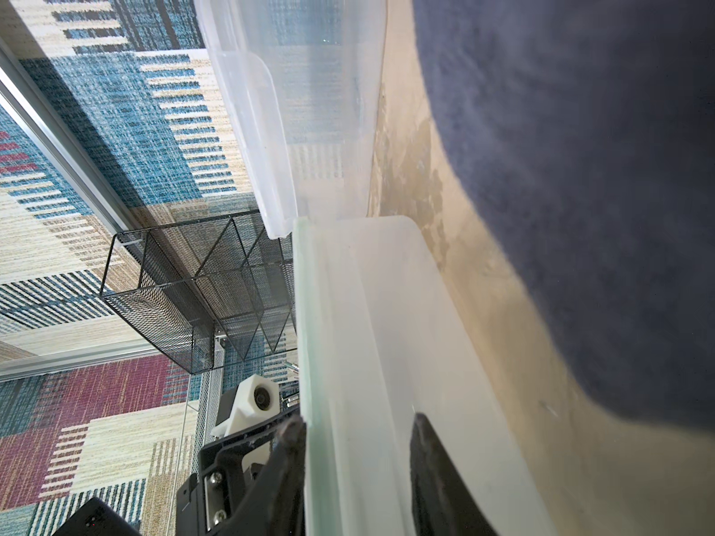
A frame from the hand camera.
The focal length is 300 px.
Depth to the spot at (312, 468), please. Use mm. approx. 98 mm
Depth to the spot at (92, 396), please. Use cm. approx. 80.8 cm
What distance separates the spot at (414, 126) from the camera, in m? approx. 0.180 m
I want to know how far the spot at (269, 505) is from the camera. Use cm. approx. 6.4 cm
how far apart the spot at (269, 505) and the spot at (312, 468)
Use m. approx. 0.038 m
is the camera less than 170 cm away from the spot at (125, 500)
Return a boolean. true
